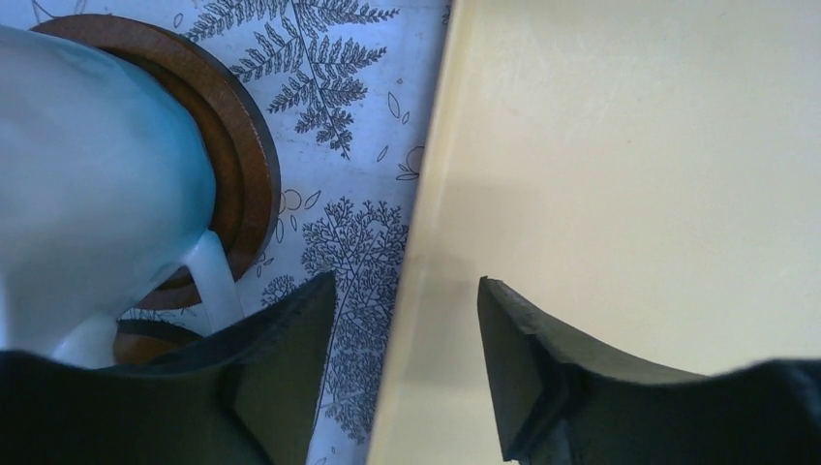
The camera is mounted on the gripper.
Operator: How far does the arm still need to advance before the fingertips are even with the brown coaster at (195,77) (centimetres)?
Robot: 5.0 centimetres
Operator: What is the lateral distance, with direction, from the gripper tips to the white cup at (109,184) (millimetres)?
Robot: left 67 millimetres
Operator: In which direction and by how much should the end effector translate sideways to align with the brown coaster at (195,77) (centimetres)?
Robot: left 7.2 centimetres
